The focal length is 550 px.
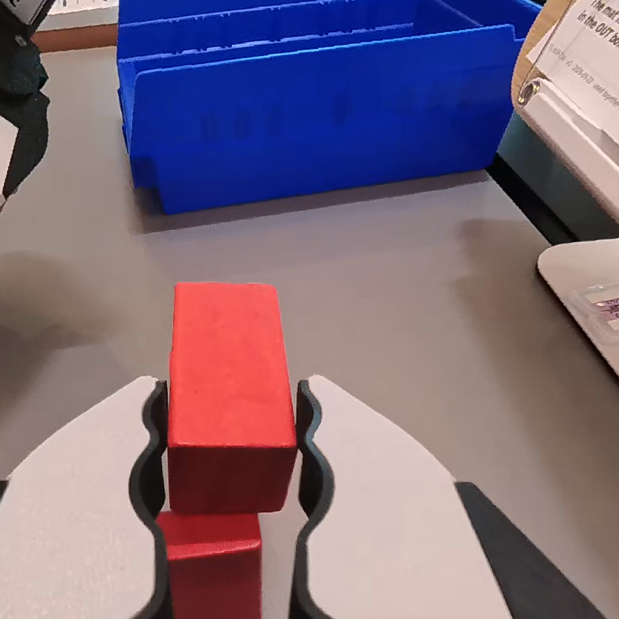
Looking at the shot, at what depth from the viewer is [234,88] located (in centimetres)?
38.2

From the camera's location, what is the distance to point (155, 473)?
0.096 m

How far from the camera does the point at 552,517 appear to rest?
24.6 cm

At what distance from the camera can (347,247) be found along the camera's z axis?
408 mm

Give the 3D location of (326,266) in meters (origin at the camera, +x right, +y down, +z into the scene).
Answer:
(0.008, -0.025, 0.389)

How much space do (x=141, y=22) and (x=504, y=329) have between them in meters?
0.422

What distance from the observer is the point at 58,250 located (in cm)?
39.3

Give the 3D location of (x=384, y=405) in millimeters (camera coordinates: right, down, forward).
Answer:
(37, 53, 293)

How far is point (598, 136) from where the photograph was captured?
0.282 metres

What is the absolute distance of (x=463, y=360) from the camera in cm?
32.2

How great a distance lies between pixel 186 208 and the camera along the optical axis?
0.433m
